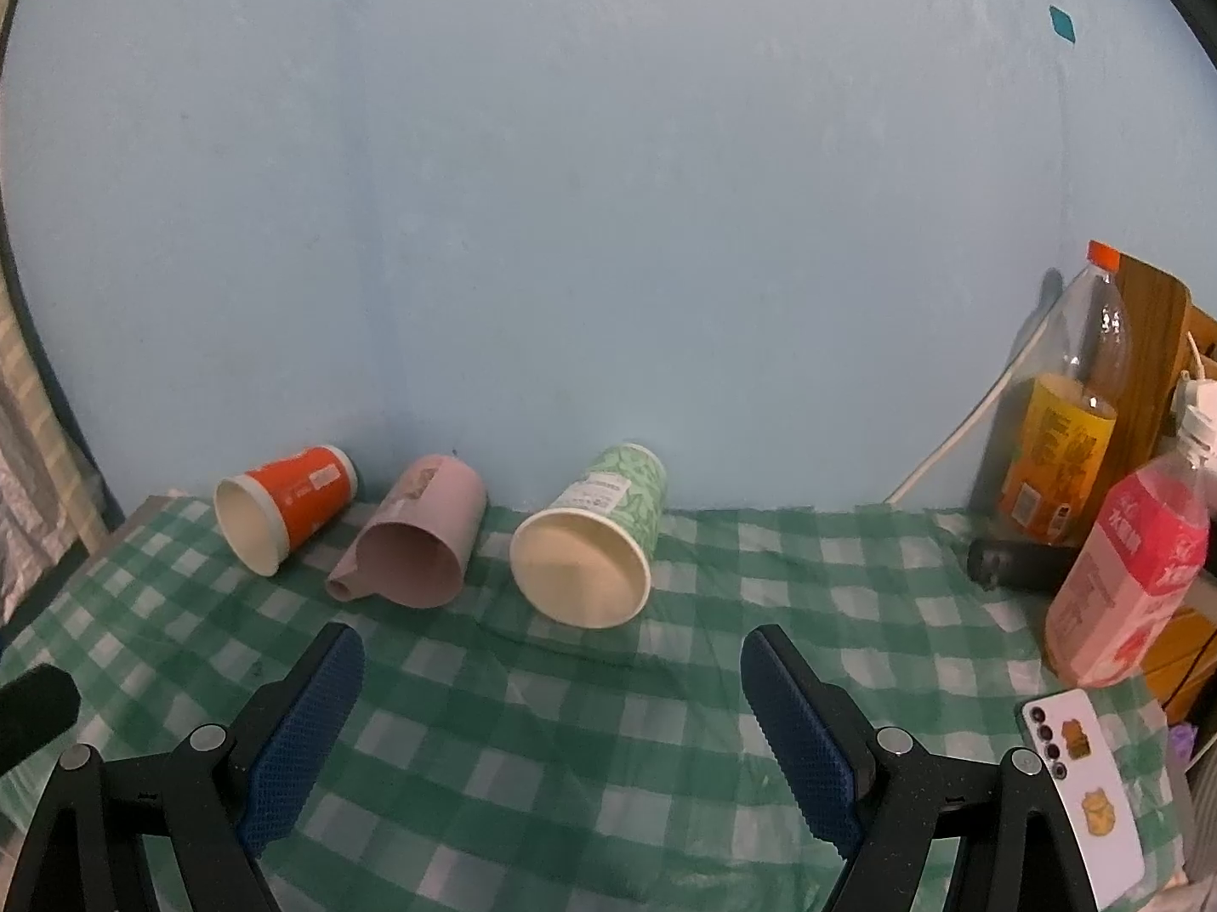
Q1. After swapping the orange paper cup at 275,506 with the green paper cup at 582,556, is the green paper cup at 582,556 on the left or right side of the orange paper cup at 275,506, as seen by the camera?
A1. Left.

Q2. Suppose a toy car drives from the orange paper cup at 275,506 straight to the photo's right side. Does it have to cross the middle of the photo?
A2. Yes.

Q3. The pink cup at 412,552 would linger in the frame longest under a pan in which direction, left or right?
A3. Left.

